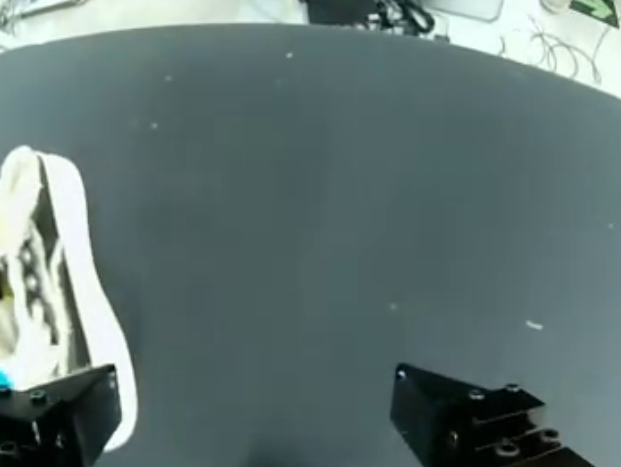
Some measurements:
### Depth reading at the spot at pixel 263,149? Answer in a sentence.
The distance from the camera to the spot at pixel 263,149 comes out to 310 mm.

### How much farther than the spot at pixel 374,140 is the spot at pixel 9,108 from the camera? Answer in a sentence.
The range offset of the spot at pixel 9,108 beyond the spot at pixel 374,140 is 119 mm.

### Can you tell how far the spot at pixel 136,330 is from the camera? Answer in a sentence.
From the viewpoint of this photo, the spot at pixel 136,330 is 332 mm away.

### What depth would a depth sensor at the camera report for the spot at pixel 534,219? Answer in a sentence.
The distance from the camera to the spot at pixel 534,219 comes out to 259 mm.

